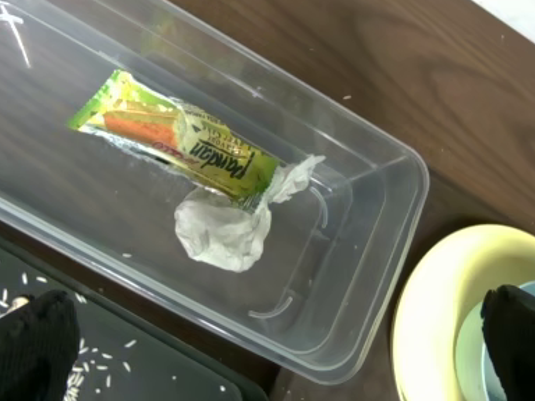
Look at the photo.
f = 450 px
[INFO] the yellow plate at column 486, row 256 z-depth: 0.355 m
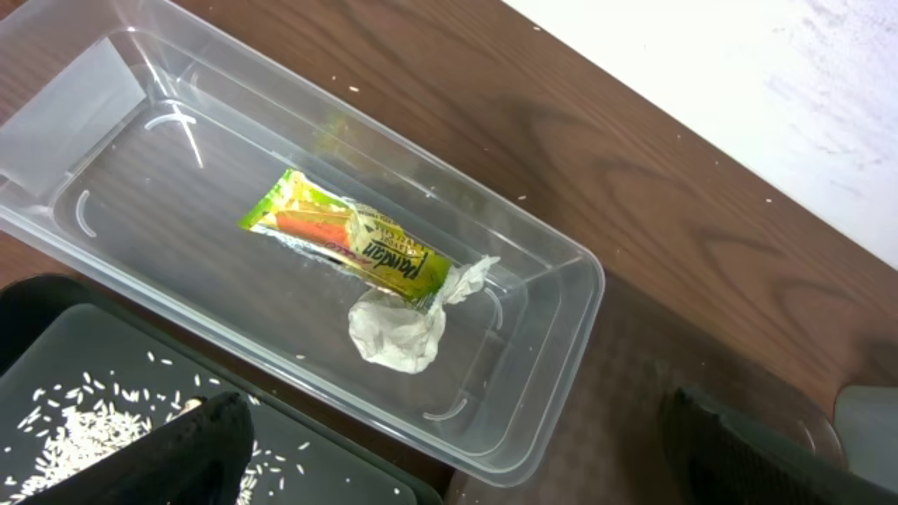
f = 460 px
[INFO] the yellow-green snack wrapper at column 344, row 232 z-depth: 0.300 m
